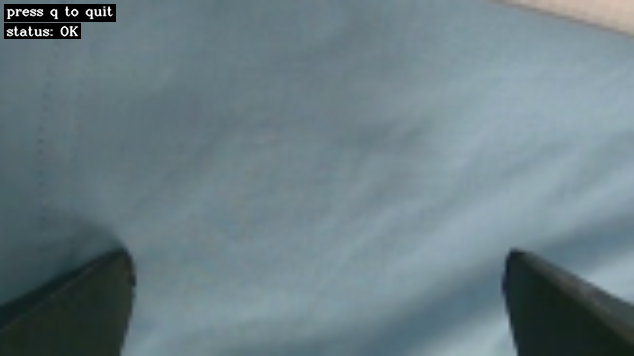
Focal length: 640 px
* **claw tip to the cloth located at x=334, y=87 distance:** 0.042m
